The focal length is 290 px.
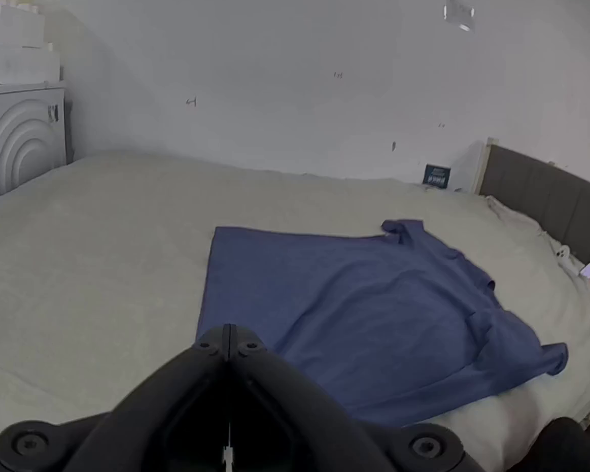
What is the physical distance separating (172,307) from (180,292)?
39mm

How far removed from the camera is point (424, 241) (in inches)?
30.43

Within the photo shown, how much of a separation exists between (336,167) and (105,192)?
40.18 inches

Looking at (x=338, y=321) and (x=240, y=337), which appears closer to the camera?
(x=240, y=337)

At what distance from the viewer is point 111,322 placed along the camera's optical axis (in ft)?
1.093

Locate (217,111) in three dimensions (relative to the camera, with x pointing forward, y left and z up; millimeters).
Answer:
(1154, 330, 551)

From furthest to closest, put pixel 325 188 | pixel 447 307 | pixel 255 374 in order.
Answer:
pixel 325 188 → pixel 447 307 → pixel 255 374

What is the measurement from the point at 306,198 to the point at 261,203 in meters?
0.166

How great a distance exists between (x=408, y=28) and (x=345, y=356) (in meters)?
1.433

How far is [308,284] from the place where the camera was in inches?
20.40

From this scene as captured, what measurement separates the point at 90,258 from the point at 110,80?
3.454 ft

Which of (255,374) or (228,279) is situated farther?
(228,279)

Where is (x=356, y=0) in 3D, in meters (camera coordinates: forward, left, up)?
(1.012, -0.347, 1.042)

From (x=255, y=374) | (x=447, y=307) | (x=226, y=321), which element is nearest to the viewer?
(x=255, y=374)

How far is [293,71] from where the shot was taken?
112.9cm

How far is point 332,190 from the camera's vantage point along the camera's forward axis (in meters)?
1.071

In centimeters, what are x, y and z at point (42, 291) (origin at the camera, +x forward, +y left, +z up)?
(32.7, 38.5, -10.3)

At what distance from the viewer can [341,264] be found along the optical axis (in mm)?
597

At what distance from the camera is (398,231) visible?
2.524ft

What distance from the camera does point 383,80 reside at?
3.949 ft

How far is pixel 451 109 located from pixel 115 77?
169.4 centimetres

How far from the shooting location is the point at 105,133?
3.599 feet
